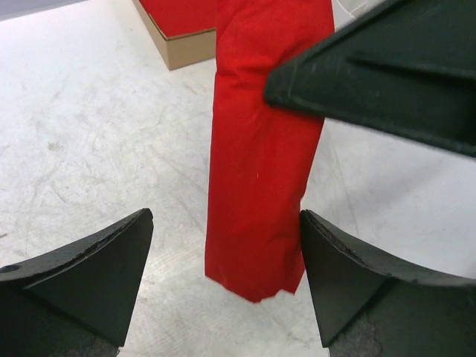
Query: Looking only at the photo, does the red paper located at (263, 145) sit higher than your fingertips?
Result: Yes.
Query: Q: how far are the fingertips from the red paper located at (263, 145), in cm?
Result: Approximately 4.3 cm.
